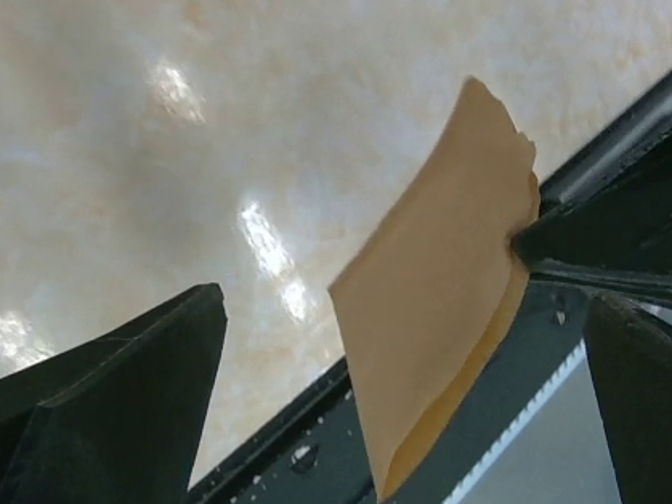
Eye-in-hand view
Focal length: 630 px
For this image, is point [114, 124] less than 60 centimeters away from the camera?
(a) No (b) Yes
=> b
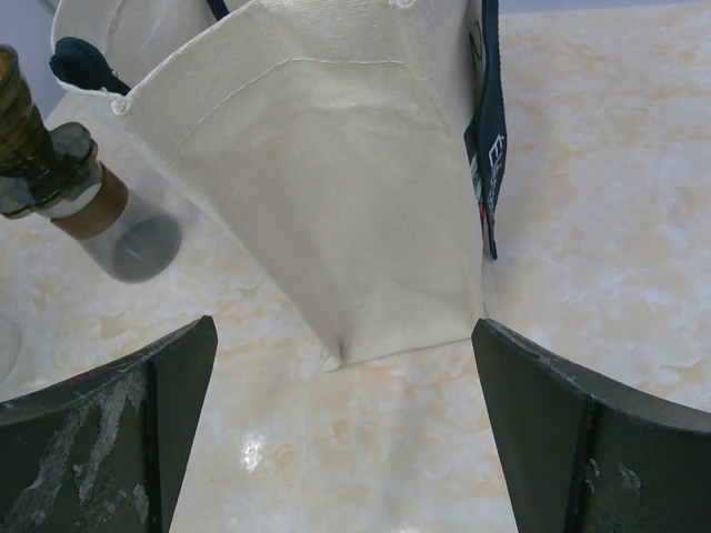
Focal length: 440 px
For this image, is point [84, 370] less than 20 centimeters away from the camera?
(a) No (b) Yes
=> a
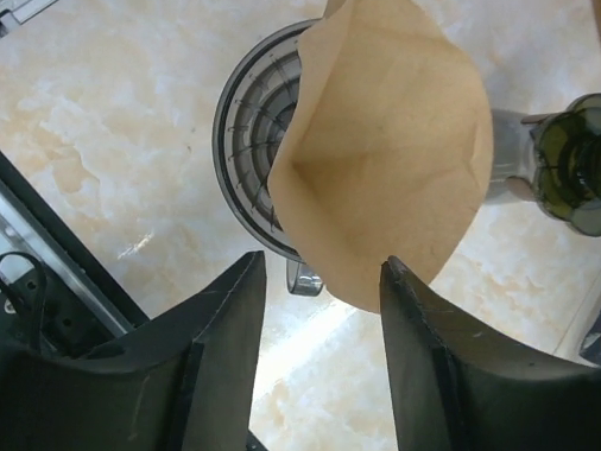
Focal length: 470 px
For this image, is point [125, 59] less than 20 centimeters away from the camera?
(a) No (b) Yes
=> a
